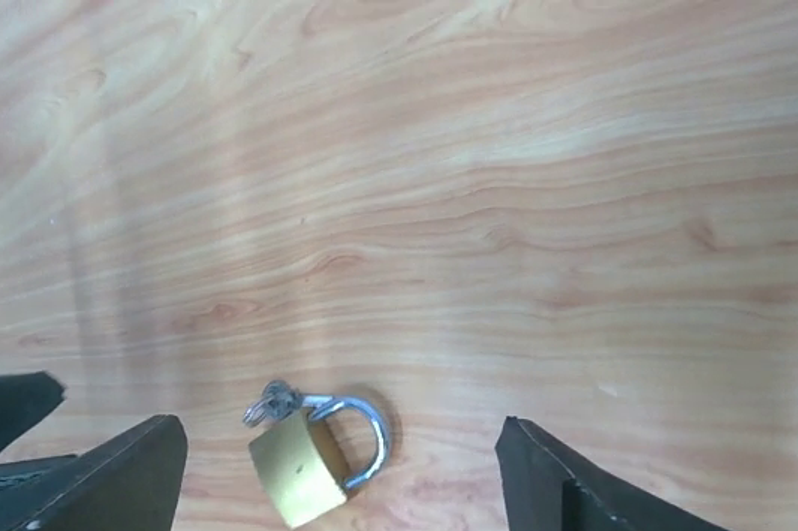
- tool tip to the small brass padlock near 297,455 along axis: 3.8 centimeters
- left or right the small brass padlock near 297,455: Left
